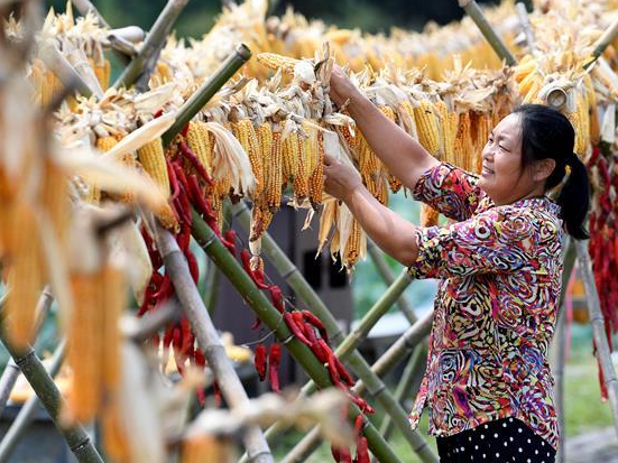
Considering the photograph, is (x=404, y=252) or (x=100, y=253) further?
(x=404, y=252)

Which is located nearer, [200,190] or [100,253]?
[100,253]

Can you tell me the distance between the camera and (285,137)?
21.2ft

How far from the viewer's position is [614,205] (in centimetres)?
877

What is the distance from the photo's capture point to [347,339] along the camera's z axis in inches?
329

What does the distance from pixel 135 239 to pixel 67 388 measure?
6381 mm

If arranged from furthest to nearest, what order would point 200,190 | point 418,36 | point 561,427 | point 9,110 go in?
1. point 418,36
2. point 561,427
3. point 200,190
4. point 9,110

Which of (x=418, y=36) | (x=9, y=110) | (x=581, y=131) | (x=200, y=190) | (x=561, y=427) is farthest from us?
(x=418, y=36)

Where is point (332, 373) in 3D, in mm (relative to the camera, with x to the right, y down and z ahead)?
(53, 320, 6059)

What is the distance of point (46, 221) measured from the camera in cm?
322

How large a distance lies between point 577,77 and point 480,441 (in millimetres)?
2000

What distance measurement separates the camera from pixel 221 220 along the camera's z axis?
23.2 ft

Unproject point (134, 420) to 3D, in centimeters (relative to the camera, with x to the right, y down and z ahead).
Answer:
(-21, 23, 321)

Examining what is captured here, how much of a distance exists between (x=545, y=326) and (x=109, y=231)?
128 inches

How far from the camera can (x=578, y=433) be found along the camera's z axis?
15.6m

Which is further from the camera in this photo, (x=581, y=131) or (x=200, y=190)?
(x=581, y=131)

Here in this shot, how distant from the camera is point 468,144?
8.18 m

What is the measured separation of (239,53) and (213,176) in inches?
23.2

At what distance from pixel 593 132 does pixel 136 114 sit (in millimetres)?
3126

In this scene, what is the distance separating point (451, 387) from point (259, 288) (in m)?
0.62

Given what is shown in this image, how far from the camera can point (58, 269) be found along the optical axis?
3196 mm

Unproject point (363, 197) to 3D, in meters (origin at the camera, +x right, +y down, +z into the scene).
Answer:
(0.13, -0.08, 6.21)

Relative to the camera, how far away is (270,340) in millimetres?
11581
